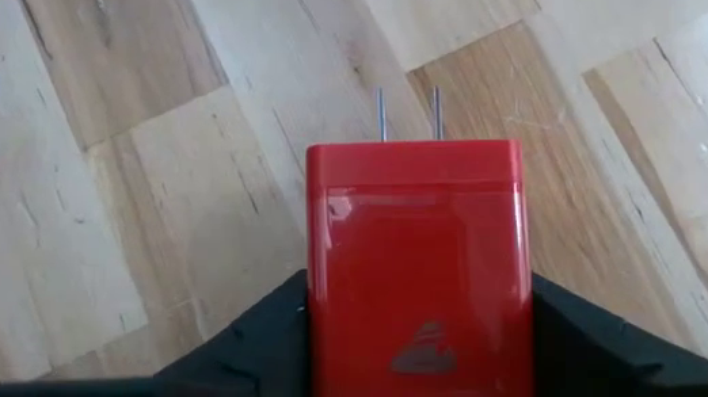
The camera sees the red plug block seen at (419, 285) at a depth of 3.2 inches.
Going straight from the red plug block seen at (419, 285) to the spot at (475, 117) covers 1.9 inches.
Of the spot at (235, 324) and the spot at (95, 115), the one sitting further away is the spot at (95, 115).
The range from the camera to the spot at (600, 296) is 4.0 inches.
